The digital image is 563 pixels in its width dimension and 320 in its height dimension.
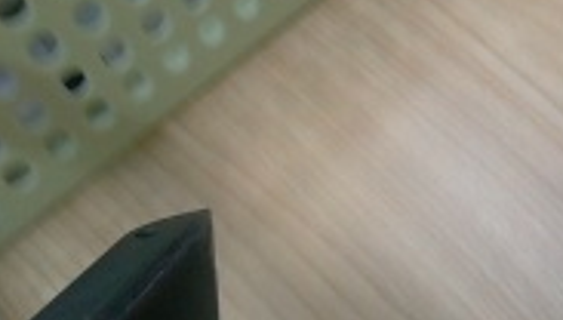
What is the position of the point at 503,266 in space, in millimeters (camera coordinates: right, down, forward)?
(64, 30, 184)

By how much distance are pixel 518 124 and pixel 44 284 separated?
158 mm

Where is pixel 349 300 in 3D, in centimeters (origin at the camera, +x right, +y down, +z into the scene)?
(2.0, 4.1, 19.1)

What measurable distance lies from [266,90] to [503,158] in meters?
0.086

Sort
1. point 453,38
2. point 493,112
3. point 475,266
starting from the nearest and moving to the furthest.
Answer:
point 475,266
point 493,112
point 453,38

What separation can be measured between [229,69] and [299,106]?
3.3 cm

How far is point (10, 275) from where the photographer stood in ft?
0.746

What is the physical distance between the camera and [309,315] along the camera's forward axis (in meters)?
0.192

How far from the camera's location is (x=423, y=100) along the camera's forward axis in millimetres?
222

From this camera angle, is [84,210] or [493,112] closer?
[493,112]

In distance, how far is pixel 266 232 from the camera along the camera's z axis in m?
0.211

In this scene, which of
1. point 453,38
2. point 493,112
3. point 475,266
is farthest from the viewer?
point 453,38

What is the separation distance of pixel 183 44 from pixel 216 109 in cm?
2.4

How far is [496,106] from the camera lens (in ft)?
0.701

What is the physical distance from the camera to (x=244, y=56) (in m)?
0.253

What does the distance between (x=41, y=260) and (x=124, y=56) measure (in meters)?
0.070

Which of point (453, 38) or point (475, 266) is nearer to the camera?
point (475, 266)

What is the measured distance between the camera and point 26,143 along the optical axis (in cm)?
22.0

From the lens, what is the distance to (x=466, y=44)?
9.07 inches

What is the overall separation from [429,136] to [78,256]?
11.8 cm

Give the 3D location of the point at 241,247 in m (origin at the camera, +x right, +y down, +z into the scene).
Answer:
(-0.012, 0.027, 0.210)

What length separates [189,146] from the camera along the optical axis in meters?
0.238

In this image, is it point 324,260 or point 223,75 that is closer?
point 324,260
